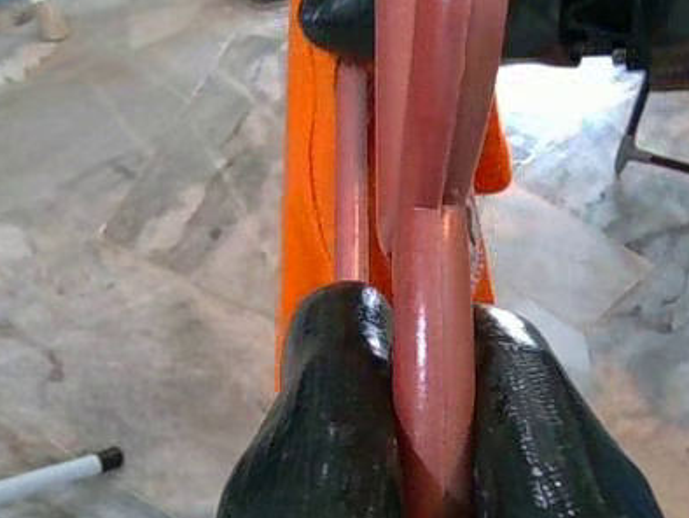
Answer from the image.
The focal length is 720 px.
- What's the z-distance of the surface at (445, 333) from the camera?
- Around 6.9 centimeters.
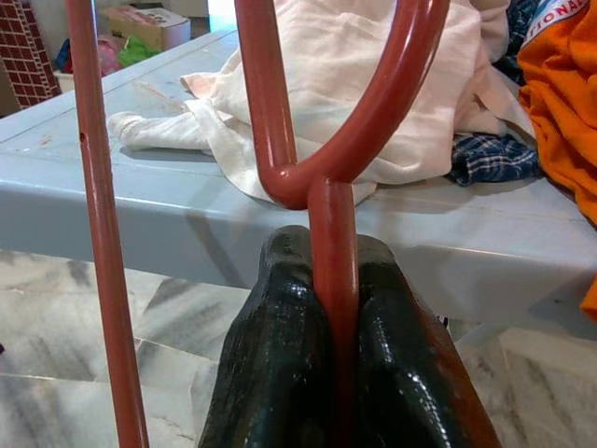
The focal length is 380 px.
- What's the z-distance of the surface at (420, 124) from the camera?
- Around 18.3 centimeters.
